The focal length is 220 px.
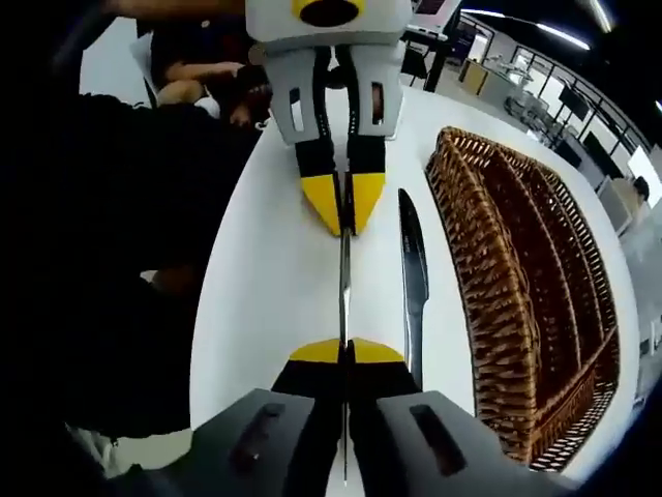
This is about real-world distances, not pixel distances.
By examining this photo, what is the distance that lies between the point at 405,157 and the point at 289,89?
0.161 meters

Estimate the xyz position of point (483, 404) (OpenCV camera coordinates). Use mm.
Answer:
(94, 109, 91)

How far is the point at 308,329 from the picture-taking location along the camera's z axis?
0.124m

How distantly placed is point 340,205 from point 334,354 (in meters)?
0.092

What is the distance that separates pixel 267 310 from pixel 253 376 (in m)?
0.044

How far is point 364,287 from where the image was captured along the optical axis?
0.466ft

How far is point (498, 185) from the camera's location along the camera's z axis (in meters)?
0.195

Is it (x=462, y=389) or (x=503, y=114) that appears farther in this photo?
(x=503, y=114)

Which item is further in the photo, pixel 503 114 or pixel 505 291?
pixel 503 114

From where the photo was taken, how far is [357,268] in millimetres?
149

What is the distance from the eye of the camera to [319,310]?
13.2cm

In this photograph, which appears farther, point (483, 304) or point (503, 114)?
point (503, 114)

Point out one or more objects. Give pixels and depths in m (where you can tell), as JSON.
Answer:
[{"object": "white desk", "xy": [268, 280], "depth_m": 0.138}, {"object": "knife", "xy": [413, 280], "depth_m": 0.148}, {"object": "wicker tray", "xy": [517, 269]}]

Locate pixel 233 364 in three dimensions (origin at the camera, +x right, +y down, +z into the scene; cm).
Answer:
(-6.7, 7.5, 10.5)

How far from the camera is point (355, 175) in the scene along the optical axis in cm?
12.5

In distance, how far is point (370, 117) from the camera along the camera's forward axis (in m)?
0.110

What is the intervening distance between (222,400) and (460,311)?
0.172 metres

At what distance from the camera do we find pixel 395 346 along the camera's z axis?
12.3 centimetres
